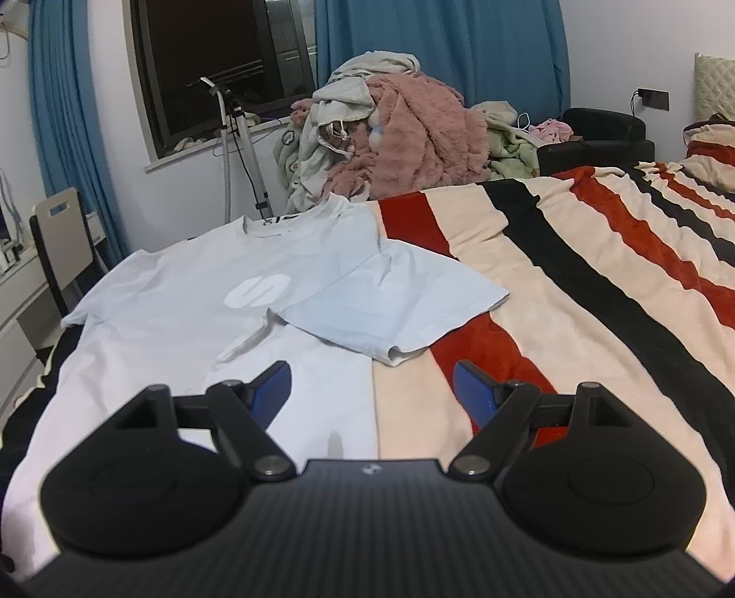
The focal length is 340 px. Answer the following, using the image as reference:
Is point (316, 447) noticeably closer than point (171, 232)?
Yes

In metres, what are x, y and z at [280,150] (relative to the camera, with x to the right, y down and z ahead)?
(-0.411, -0.595, 1.389)

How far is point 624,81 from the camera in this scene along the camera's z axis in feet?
3.623

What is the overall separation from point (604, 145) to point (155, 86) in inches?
84.93

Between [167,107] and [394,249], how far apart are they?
1.734 metres

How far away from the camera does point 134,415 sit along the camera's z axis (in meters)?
0.067

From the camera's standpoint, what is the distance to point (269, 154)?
4.828 ft

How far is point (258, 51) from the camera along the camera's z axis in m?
1.403

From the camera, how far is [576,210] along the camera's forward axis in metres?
0.524

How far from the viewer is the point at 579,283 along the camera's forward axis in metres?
0.379

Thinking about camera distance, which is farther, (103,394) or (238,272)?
(238,272)

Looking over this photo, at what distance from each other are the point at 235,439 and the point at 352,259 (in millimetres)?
402

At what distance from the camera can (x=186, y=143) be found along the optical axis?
4.935 ft

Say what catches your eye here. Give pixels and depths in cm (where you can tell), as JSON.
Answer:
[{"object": "metal stand", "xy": [251, 159], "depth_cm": 127.0}, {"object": "white T-shirt", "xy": [184, 313], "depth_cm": 41.1}, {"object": "striped bed blanket", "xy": [574, 285], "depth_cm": 37.5}, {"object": "chair", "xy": [55, 239]}, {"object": "pink fleece", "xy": [414, 134], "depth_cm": 103.8}]

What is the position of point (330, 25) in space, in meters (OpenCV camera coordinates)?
(-0.199, -1.196, 1.236)

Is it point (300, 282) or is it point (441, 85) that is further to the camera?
point (441, 85)

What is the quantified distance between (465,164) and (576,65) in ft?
3.980

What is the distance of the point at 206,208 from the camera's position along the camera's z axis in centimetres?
160.7
